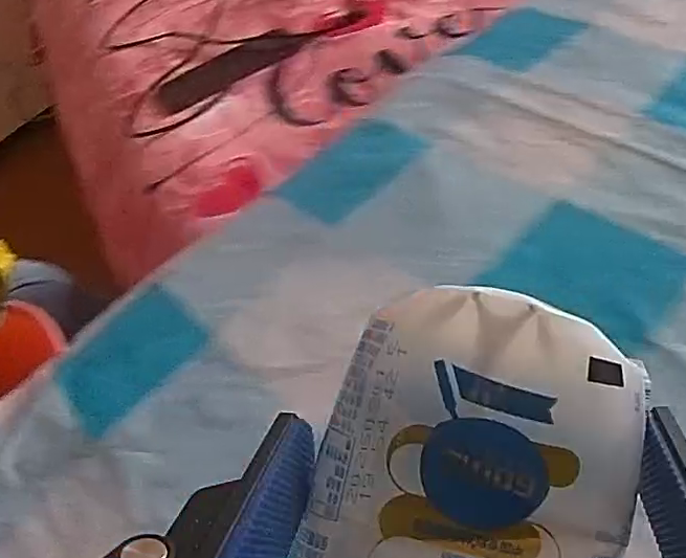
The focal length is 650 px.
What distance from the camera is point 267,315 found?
8.42 inches

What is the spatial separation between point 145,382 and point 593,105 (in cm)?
19.8

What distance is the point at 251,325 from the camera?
0.214 metres

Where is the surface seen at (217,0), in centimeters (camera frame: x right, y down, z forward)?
(-16.0, -32.1, 70.3)

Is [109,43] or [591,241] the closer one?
[591,241]

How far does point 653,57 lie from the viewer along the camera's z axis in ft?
0.817

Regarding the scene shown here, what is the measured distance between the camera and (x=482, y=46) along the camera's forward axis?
0.288m

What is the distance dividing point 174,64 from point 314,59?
16.7cm

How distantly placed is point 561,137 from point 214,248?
0.139 m

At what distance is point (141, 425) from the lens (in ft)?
0.655

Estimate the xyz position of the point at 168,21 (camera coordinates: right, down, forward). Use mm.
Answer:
(-217, -296, 702)

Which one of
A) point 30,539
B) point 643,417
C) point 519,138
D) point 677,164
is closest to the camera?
point 643,417

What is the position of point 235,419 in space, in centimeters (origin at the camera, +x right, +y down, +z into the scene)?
(-3.3, 4.2, 19.1)

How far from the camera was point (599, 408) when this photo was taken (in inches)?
3.98

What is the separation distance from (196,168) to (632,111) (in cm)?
31.2

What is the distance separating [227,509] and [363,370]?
3.7 centimetres

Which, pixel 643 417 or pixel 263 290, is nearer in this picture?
pixel 643 417

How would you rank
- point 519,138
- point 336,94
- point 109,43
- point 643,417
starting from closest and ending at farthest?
point 643,417
point 519,138
point 336,94
point 109,43

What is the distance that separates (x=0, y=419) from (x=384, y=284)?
16.2 centimetres

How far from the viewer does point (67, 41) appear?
85.5 centimetres

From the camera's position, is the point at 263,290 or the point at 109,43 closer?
the point at 263,290

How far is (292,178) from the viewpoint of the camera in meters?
0.262

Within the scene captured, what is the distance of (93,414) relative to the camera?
209 millimetres
